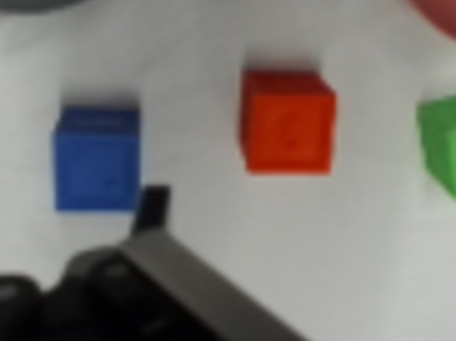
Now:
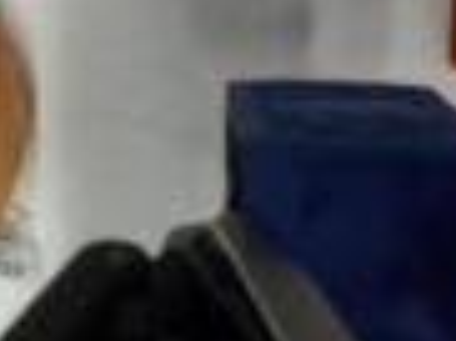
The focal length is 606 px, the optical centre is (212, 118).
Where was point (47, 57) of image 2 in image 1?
out of view
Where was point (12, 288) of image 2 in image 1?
out of view
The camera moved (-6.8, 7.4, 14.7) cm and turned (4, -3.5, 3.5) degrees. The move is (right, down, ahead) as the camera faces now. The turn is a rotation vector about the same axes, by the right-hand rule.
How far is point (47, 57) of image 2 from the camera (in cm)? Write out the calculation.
Match in image 1: out of view, so can't triangulate
Estimated depth ≈ 29.1 cm
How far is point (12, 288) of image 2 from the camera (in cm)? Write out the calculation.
Match in image 1: out of view, so can't triangulate
Estimated depth ≈ 32.2 cm
